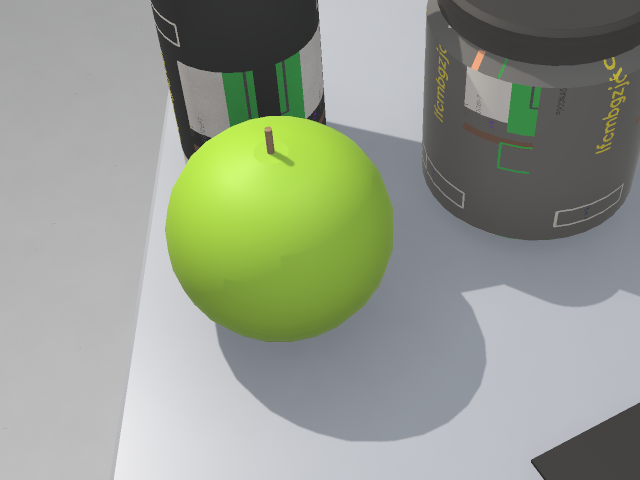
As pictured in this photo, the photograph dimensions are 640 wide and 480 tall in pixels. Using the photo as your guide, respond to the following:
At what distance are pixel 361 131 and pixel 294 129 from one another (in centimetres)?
11.1

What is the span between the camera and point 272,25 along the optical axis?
0.354 m

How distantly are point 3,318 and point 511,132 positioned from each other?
1.159 m

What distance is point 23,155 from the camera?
1605 mm

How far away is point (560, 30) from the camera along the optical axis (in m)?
0.322

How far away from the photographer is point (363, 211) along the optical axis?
1.083 feet

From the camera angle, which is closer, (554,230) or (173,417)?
(173,417)

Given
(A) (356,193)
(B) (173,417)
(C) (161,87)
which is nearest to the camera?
(A) (356,193)

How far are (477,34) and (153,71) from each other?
1.455 m

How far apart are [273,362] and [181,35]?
0.124m

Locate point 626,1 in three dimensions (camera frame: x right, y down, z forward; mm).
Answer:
(102, -79, 330)

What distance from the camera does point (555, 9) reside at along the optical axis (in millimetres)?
329

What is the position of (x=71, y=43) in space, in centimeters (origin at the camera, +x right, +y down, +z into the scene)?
(-45.0, -35.6, 179.9)

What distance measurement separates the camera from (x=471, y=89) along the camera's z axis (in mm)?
349

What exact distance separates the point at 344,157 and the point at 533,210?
0.086 meters

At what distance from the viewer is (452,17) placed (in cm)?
34.4

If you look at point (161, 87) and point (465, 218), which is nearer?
point (465, 218)

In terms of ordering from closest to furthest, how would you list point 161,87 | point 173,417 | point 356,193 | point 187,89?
point 356,193
point 173,417
point 187,89
point 161,87

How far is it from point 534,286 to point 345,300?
0.088 metres

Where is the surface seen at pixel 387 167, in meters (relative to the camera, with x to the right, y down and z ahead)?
(0.029, -0.031, 0.431)

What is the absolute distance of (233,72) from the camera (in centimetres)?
36.5

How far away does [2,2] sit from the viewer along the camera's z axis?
6.225 feet
